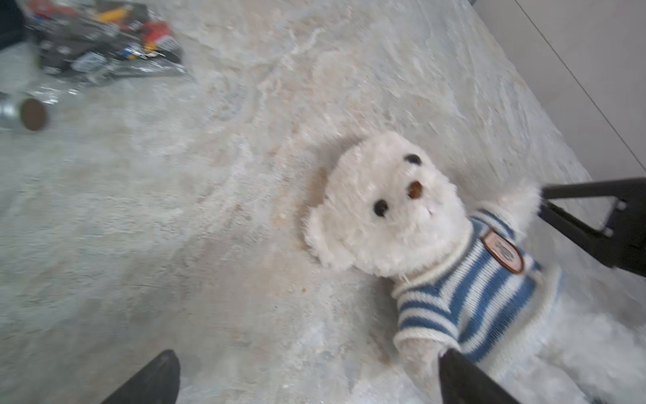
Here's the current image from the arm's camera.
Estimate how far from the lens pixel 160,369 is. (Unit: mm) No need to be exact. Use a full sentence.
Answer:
From the lens, pixel 160,369 is about 79 mm away.
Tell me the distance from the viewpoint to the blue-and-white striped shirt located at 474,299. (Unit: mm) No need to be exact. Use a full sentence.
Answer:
From where the picture was taken, the blue-and-white striped shirt located at 474,299 is about 217 mm away.
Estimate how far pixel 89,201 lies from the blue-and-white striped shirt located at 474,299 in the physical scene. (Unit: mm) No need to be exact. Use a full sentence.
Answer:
Measured point to point, the blue-and-white striped shirt located at 474,299 and pixel 89,201 are 316 mm apart.
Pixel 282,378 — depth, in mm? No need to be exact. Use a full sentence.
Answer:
The depth of pixel 282,378 is 209 mm.
